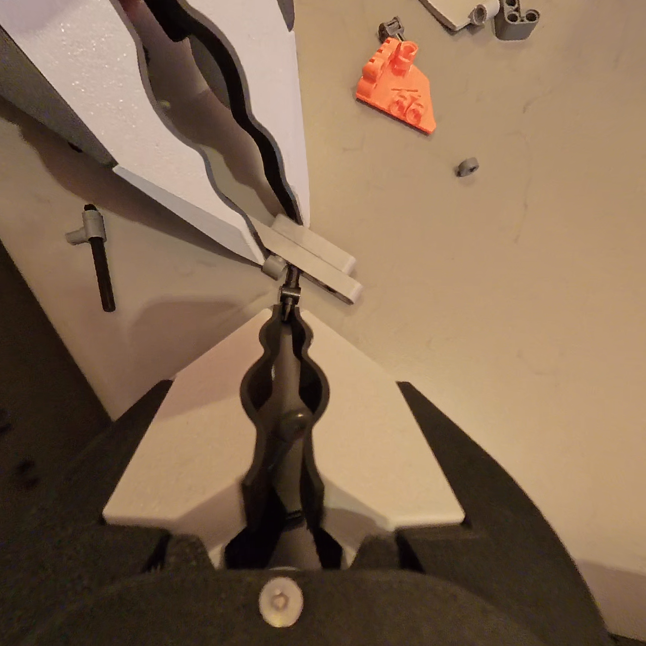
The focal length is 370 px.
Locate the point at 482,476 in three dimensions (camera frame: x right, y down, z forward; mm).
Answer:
(30, 30, 73)

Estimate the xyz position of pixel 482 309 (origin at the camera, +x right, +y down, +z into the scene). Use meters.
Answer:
(0.065, -0.005, 0.164)

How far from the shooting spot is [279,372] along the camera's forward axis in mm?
152

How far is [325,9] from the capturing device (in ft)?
0.616

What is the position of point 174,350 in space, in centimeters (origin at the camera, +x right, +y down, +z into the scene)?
(-6.3, 1.2, 15.0)

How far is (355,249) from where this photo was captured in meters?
0.165

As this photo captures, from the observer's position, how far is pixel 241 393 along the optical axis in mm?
87

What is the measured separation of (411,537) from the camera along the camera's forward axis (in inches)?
2.40

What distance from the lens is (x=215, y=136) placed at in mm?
171

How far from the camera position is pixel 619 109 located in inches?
7.35

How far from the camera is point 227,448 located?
0.238 feet

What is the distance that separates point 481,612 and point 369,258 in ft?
0.436

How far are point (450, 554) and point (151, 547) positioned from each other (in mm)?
47

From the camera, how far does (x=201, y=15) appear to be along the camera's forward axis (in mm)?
105

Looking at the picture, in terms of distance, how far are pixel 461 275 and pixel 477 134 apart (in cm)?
6.6

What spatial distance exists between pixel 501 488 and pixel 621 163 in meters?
0.176
